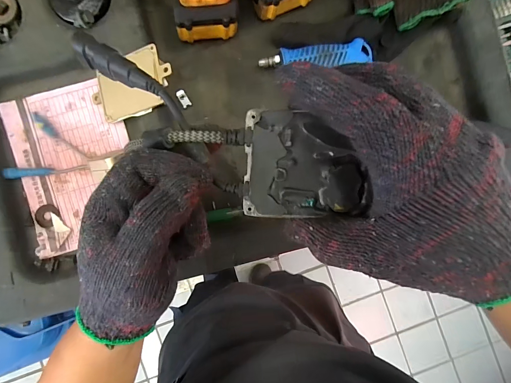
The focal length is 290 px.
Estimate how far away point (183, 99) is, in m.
0.383
